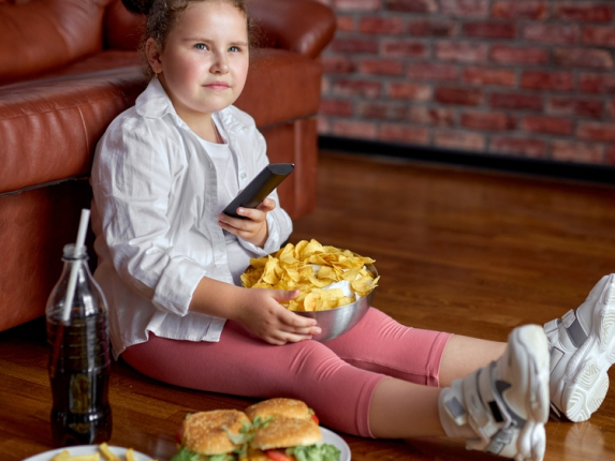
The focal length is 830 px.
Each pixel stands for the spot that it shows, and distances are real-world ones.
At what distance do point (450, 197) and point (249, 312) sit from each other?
157cm

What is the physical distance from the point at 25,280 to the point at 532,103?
80.5 inches

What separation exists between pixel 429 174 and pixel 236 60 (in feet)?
5.69

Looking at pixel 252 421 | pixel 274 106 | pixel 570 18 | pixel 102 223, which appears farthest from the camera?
pixel 570 18

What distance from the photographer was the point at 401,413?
3.72 ft

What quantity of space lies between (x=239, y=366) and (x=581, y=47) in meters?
2.02

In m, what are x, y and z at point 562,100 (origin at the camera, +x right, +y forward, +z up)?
(0.88, 2.88, 0.45)

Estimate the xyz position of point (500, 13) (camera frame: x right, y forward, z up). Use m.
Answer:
(0.67, 2.91, 0.76)

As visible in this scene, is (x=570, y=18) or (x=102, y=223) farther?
(x=570, y=18)

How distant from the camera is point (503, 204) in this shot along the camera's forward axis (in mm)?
2611

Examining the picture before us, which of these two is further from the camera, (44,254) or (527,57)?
(527,57)

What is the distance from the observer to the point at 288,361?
4.04ft

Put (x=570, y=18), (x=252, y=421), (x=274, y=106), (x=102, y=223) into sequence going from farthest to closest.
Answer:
(x=570, y=18) > (x=274, y=106) > (x=102, y=223) > (x=252, y=421)

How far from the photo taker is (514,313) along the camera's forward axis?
174 cm

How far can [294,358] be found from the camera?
123cm

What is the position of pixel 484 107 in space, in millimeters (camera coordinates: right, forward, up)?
(640, 3026, 444)

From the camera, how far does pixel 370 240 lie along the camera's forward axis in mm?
2234

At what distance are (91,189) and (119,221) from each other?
0.82 ft

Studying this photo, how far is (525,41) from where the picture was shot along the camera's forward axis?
2.89 m

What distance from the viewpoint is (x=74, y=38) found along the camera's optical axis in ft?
6.72

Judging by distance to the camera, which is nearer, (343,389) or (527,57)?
(343,389)

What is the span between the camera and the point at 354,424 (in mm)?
1176

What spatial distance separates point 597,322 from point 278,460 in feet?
1.86
